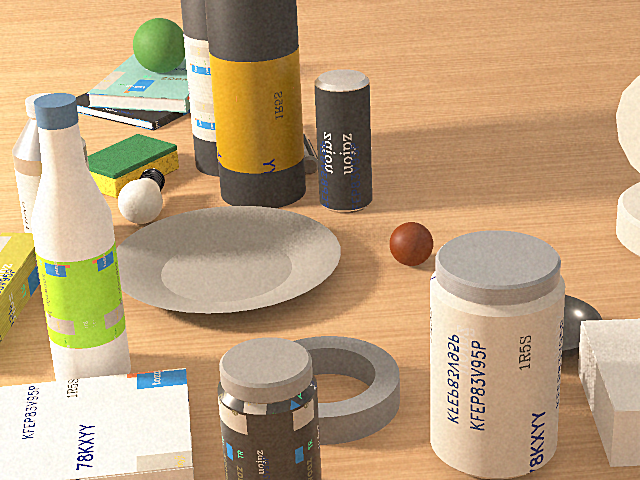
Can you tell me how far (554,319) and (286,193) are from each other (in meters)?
0.50

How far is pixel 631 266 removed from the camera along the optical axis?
1.15 meters

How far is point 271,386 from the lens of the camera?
792mm

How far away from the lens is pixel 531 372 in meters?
0.84

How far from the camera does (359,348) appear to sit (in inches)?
39.18

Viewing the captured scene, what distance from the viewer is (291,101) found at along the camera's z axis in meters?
1.25

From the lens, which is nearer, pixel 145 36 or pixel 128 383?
pixel 128 383

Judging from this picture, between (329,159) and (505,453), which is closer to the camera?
(505,453)

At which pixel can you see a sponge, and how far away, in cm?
(130, 162), 133.2 cm

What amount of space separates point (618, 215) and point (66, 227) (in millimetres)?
523

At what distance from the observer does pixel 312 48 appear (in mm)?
1731

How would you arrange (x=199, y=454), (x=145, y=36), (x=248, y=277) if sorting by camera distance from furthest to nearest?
1. (x=145, y=36)
2. (x=248, y=277)
3. (x=199, y=454)

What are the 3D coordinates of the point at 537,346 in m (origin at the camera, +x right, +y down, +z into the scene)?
(0.141, 0.069, 0.832)

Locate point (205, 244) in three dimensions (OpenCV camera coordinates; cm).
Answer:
(-10.8, 0.4, 121.0)

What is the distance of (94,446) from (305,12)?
3.596 ft

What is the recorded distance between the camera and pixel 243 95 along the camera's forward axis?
1.23m

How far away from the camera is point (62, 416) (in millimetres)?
940

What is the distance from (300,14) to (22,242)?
0.83m
